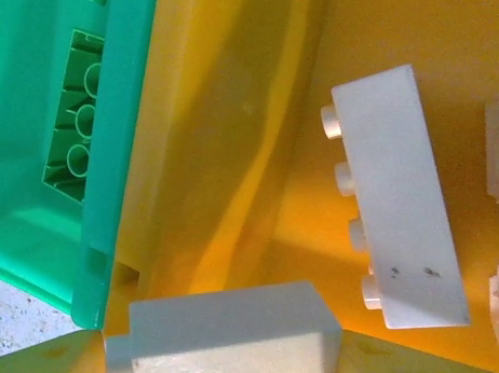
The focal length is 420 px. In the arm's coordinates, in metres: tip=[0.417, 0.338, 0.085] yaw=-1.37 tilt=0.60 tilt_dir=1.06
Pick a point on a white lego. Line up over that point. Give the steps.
White lego: at (225, 357)
Spot straight below the gripper: (210, 350)
Offset right in the picture: about 0.007 m
Offset up in the picture: about 0.005 m
Picture right, in the arm's axes = (cos(yaw), sin(yaw)) = (cos(-1.37), sin(-1.37)) = (0.199, -0.980)
Picture up, in the arm's axes = (-sin(yaw), cos(yaw)) = (0.980, 0.199)
Move = offset right * picture right + offset up * picture up = 0.007 * (0.199, -0.980) + 0.005 * (0.980, 0.199) = (0.006, -0.006) m
New position = tip + move = (0.417, 0.338) + (0.006, -0.006) = (0.423, 0.332) m
Length of the move = sqrt(0.006^2 + (-0.006)^2) = 0.008 m
Lined up before moving (within 0.02 m)? 0.008 < 0.02, so yes
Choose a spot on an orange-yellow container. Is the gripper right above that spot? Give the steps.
Orange-yellow container: at (225, 114)
Spot straight below the gripper: (210, 350)
Offset right in the picture: about -0.001 m
Offset up in the picture: about 0.052 m
Picture right, in the arm's axes = (cos(yaw), sin(yaw)) = (cos(-1.37), sin(-1.37)) = (0.199, -0.980)
Picture up, in the arm's axes = (-sin(yaw), cos(yaw)) = (0.980, 0.199)
Move = offset right * picture right + offset up * picture up = -0.001 * (0.199, -0.980) + 0.052 * (0.980, 0.199) = (0.051, 0.011) m
New position = tip + move = (0.417, 0.338) + (0.051, 0.011) = (0.468, 0.349) m
Length of the move = sqrt(0.051^2 + 0.011^2) = 0.052 m
Lined up (within 0.02 m)? 0.052 >= 0.02, so no
